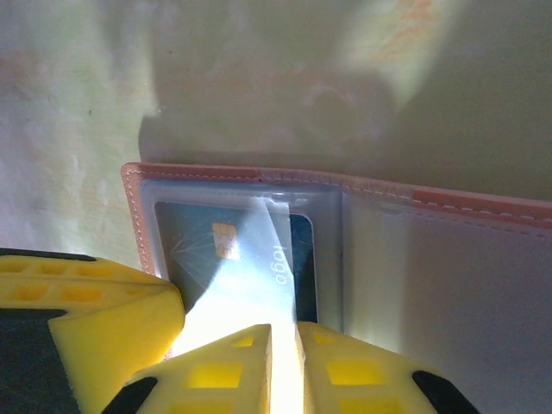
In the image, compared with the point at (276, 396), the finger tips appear higher.
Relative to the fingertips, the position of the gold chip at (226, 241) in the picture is higher.
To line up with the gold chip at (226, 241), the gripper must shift left.
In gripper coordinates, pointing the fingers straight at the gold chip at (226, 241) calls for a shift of 1.6 cm left and 2.3 cm up.
